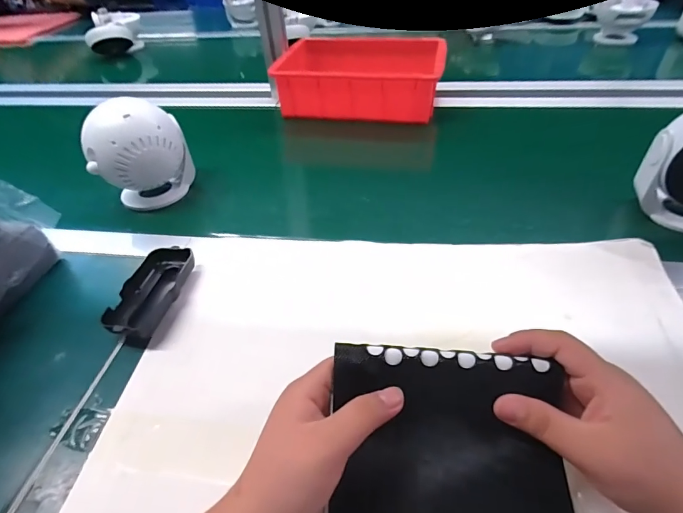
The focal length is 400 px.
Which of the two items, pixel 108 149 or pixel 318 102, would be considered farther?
pixel 318 102

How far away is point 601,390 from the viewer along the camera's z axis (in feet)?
0.70

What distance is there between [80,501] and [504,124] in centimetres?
80.3

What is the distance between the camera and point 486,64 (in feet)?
3.45

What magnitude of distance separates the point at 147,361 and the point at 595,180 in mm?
720

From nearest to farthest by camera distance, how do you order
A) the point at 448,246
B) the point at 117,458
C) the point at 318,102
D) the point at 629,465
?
the point at 629,465, the point at 117,458, the point at 448,246, the point at 318,102

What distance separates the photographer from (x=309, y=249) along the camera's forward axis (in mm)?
468

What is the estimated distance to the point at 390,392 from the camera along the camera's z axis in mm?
233

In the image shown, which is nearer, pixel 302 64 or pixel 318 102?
pixel 318 102

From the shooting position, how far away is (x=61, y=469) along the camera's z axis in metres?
0.30

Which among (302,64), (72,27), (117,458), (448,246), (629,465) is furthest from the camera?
(72,27)

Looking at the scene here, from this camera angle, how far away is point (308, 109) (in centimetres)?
70.3

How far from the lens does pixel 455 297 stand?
1.363 feet

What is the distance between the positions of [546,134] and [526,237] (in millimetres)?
365

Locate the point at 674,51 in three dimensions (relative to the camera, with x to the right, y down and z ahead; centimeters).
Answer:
(77.1, -47.4, 92.0)

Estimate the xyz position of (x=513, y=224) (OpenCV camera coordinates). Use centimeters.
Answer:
(21.2, -4.0, 49.1)

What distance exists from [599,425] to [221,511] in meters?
0.21

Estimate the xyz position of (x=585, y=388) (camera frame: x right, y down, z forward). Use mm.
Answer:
(137, 74, 223)

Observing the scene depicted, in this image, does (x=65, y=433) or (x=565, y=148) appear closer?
(x=65, y=433)

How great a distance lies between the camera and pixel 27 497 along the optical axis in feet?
0.93

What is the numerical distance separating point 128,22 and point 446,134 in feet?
3.05

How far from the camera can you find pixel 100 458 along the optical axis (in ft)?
0.98

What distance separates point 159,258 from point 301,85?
0.41 metres
